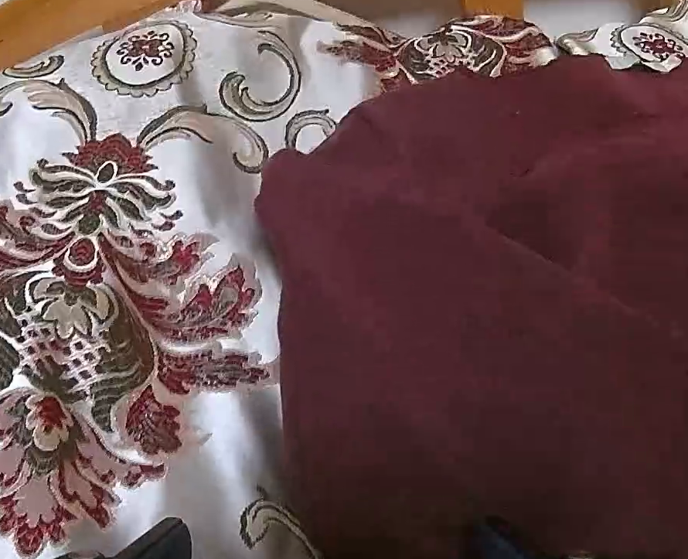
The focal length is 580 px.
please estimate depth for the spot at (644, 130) 22.6 cm.
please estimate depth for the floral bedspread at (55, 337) 19.4 cm.
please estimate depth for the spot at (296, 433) 17.8 cm.
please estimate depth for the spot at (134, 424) 18.9 cm.
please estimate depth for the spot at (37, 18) 36.2 cm.
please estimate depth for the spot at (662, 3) 40.6 cm.
